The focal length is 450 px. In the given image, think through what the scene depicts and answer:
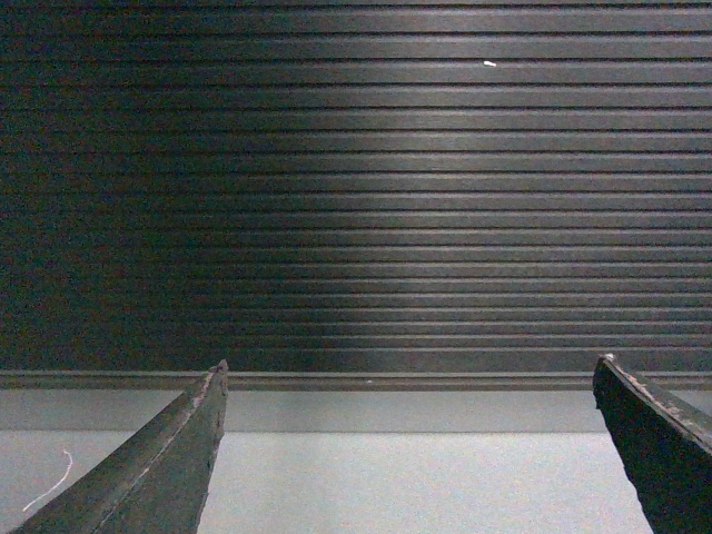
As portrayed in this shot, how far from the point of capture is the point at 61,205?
511 mm

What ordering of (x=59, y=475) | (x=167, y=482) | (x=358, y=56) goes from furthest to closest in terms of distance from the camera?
(x=59, y=475) → (x=358, y=56) → (x=167, y=482)

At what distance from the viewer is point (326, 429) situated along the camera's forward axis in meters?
0.764

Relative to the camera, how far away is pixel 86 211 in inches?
20.33

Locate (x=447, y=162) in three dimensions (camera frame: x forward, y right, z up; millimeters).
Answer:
(485, 90, 124)

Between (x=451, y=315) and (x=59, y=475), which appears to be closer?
(x=451, y=315)

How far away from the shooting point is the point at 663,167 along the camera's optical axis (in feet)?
1.582

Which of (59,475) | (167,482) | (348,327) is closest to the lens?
(167,482)

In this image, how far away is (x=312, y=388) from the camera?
25.90 inches

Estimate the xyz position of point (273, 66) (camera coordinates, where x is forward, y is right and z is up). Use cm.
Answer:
(43.8, -9.0, 20.8)

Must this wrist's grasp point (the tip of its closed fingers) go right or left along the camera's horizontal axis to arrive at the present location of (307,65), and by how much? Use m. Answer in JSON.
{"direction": "left", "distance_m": 0.065}

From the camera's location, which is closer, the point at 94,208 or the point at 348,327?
the point at 94,208

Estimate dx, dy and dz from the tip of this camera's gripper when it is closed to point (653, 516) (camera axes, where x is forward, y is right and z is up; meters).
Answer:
(-0.021, 0.043, -0.021)

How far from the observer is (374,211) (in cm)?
52.0

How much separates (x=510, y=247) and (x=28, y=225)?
0.575 metres

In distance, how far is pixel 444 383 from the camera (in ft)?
2.139

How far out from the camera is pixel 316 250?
543 millimetres

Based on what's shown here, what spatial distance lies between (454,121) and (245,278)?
1.018 feet

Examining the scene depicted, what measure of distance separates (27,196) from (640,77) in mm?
669

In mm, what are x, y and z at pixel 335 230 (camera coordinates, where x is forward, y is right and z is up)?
(532, -35, 55)

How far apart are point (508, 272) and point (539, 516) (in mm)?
377

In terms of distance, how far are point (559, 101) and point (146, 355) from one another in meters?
0.604

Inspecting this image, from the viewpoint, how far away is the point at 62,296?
573mm

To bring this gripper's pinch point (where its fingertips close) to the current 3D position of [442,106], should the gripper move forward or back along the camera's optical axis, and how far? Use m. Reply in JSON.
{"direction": "forward", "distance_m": 0.353}

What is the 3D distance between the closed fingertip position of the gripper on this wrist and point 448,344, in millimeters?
530

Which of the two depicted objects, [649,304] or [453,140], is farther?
[649,304]

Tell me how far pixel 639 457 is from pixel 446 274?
1.574ft
